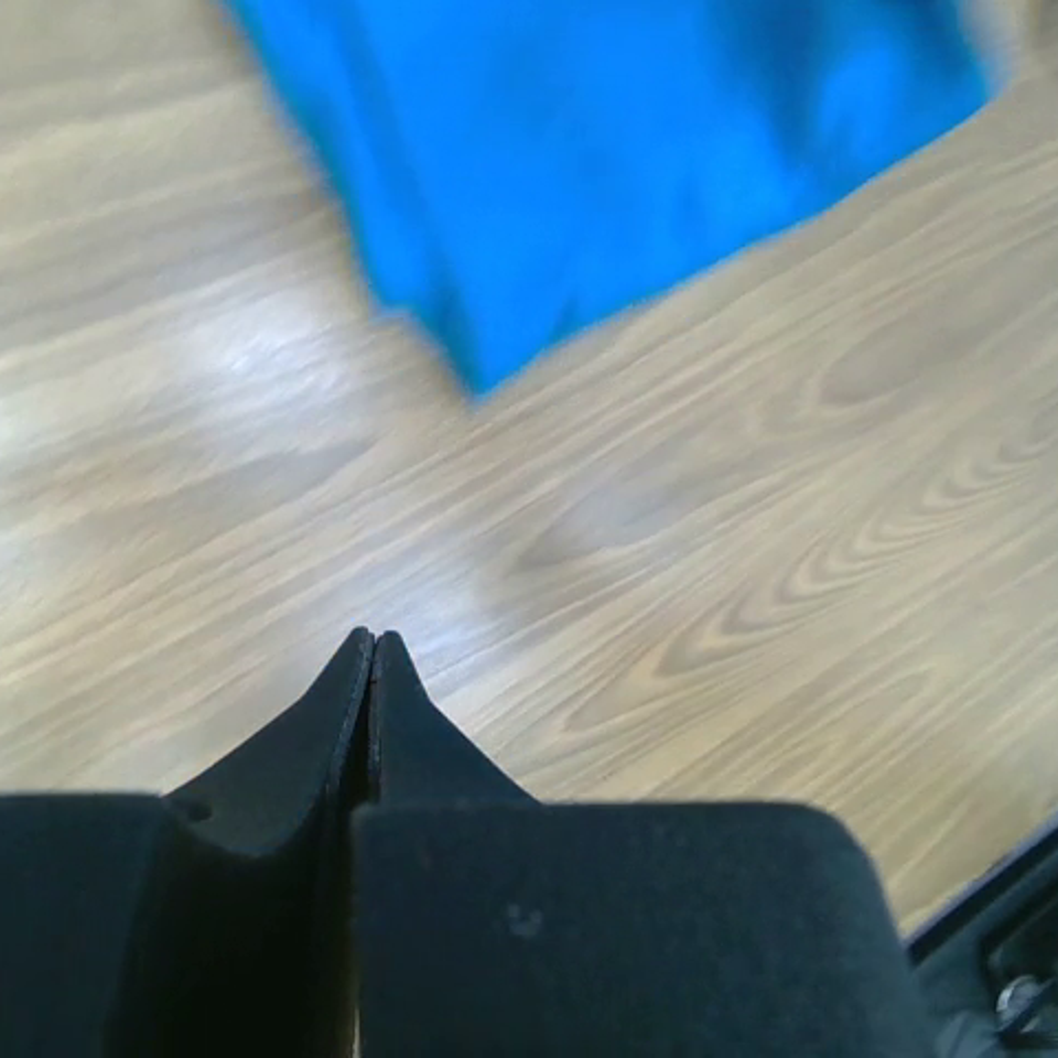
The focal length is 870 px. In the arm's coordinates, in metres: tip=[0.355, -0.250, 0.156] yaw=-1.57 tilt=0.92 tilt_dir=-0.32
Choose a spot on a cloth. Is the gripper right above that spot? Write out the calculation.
Cloth: at (543, 164)
Where the gripper would land: (228, 591)
Error right in the picture ~ 0.111 m
Error up in the picture ~ 0.149 m
Picture right, in the arm's axes = (cos(yaw), sin(yaw)) = (cos(-1.57), sin(-1.57)) = (0.001, -1.000)
Picture up, in the arm's axes = (-sin(yaw), cos(yaw)) = (1.000, 0.001)
Move = error right * picture right + error up * picture up = 0.111 * (0.001, -1.000) + 0.149 * (1.000, 0.001) = (0.149, -0.111) m
Target = tip + move = (0.355, -0.250) + (0.149, -0.111) = (0.504, -0.361) m
Length of the move = sqrt(0.149**2 + (-0.111)**2) = 0.186 m
Lined up (within 0.02 m)? 0.186 >= 0.02, so no
